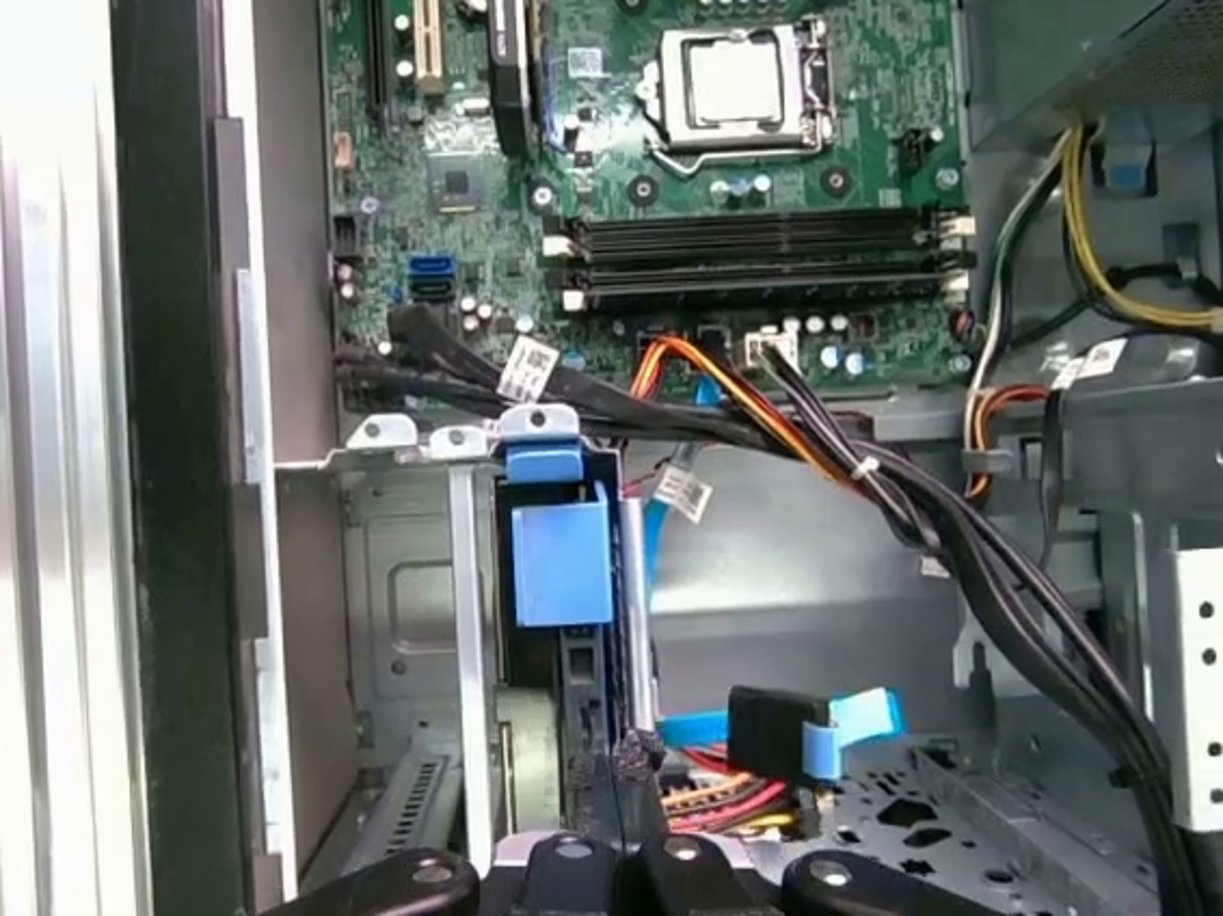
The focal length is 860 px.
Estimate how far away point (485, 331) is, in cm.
32.8
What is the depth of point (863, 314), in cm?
32.8
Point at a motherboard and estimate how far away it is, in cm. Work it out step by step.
Pixel: (610, 137)
Edges: (329, 159), (962, 159)
Span in the image = 962 − 329 = 633 px
Real span ≈ 24.6 cm
Distance = focal length × real span / span in the image = 860 × 24.6 / 633 = 33.4 cm
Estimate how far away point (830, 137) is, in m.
0.328
